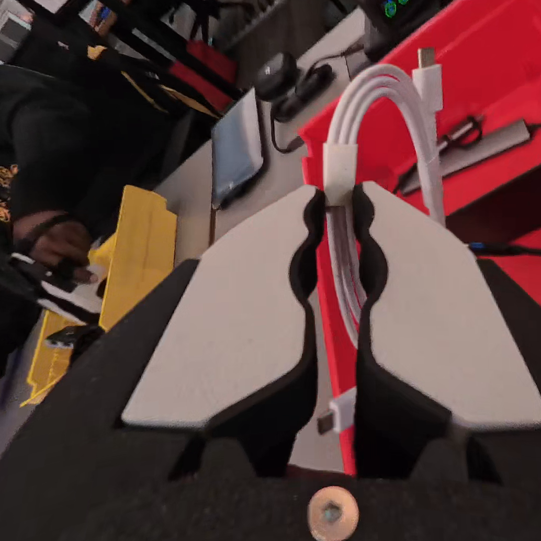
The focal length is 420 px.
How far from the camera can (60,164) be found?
31.33 inches

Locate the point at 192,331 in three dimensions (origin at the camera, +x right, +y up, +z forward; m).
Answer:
(-0.013, -0.010, 0.082)

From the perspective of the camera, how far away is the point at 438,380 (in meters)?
0.067

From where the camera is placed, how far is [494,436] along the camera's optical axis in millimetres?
60

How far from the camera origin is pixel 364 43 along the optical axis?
1.537 feet

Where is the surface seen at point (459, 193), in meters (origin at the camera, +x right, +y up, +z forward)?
(0.164, 0.067, 0.336)

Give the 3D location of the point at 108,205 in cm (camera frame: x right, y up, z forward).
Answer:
(-32.0, 14.2, 91.8)

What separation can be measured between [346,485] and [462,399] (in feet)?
0.076

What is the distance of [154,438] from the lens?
6.8 cm

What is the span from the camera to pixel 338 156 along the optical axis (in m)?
0.131

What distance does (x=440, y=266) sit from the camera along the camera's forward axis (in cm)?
8.8

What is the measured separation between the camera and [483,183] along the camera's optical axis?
322 mm

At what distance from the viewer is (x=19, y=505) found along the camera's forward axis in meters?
0.063

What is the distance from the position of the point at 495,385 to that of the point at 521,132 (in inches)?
12.20
